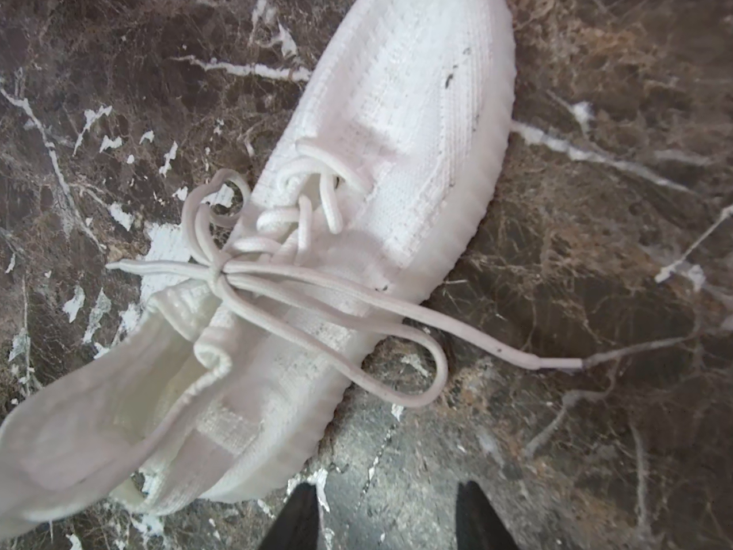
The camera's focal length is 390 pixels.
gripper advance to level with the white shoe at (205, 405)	0.044 m
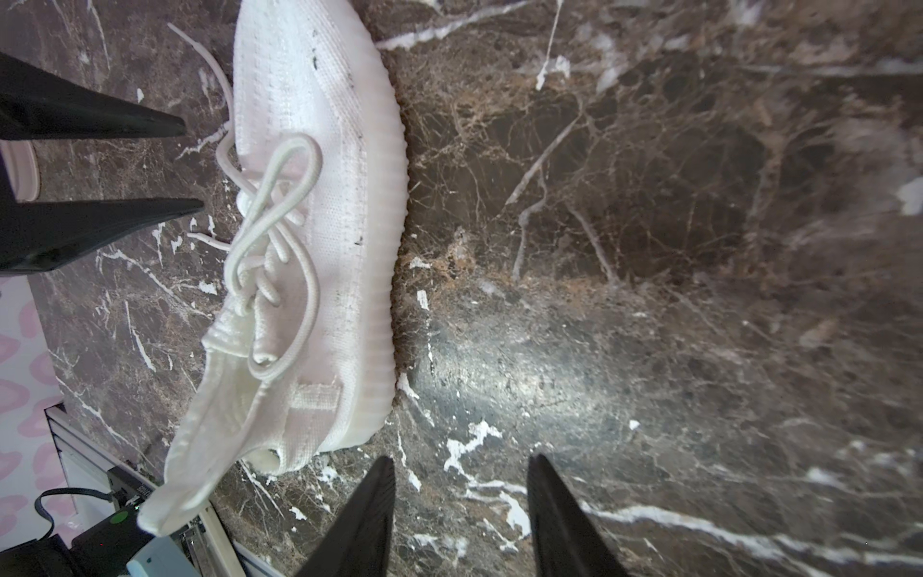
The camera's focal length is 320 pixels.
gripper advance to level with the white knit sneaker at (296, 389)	0.061 m
